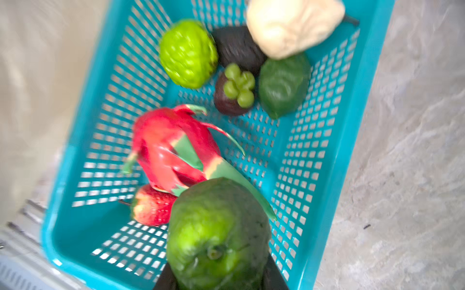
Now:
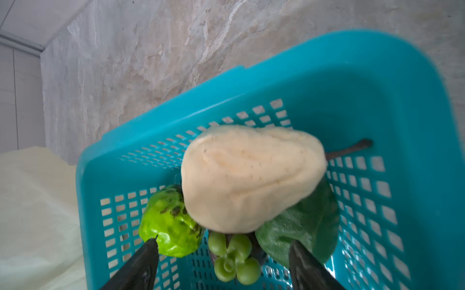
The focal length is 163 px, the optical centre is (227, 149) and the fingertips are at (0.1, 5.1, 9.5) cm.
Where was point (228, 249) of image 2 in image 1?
[242, 77]
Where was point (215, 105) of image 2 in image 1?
out of view
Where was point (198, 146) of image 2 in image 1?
out of view
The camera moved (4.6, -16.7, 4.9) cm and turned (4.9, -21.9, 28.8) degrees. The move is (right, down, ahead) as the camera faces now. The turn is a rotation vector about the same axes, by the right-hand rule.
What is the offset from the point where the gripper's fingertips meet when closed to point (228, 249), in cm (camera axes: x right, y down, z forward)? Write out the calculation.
In image 1: (242, 77)
Lens distortion: small
Corrected for the turn = (242, 77) rotated by (-4.9, 21.9, -28.8) degrees = (269, 75)
Disparity in y = 75 − 249 = -174 px
Pixels from centre = 75 − 149 = -74 px
Depth = (focal length × move down − pixels from centre × move ahead) ÷ disparity = (163 × (-16.7) − (-74) × 4.9) ÷ (-174) = (-2722.1 − (-362.6)) ÷ (-174) = -2359.5 ÷ (-174) = 13.6 cm
Right of the camera ≈ 0.1 cm
Down from the camera ≈ 7.8 cm
Offset = (right, down, depth) − fingertips = (0.1, 7.8, 13.6) − (0.1, 5.1, 9.5) = (0.0, 2.7, 4.1) cm
Is that point where the fingertips would close? no
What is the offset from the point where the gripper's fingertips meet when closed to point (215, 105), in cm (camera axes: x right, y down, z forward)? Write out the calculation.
In image 1: out of view, so can't triangulate
Depth by eye ≈ 9.4 cm
Right of the camera = (x − centre x) × depth ÷ focal length = (215 − 227) × 9.4 ÷ 163 = -0.7 cm
Down from the camera = (y − centre y) × depth ÷ focal length = (105 − 149) × 9.4 ÷ 163 = -2.5 cm
Offset = (right, down, depth) − fingertips = (-0.7, -2.5, 9.4) − (0.1, 5.1, 9.5) = (-0.8, -7.6, -0.1) cm
Is that point where the fingertips would close? no
